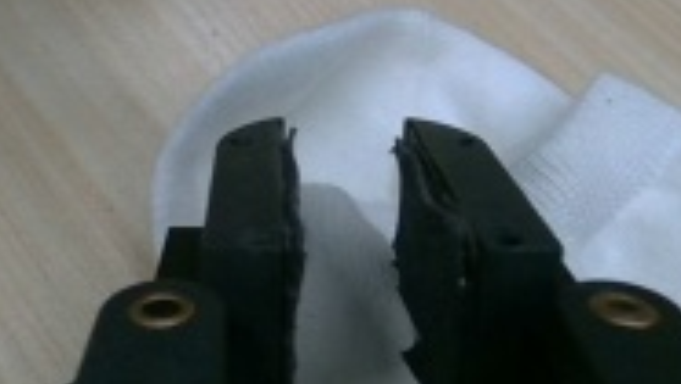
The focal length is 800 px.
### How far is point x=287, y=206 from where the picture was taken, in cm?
The z-distance from the camera to point x=287, y=206 is 8.1cm.

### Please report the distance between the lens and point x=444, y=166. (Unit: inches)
Point x=444, y=166 is at a depth of 3.4in.

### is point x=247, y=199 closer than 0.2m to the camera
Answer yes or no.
yes

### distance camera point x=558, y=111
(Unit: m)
Point x=558, y=111 appears at a camera distance of 0.126m.

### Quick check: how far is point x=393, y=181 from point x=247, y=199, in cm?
The estimated distance from point x=247, y=199 to point x=393, y=181 is 3.3cm.

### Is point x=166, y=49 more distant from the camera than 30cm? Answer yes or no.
no

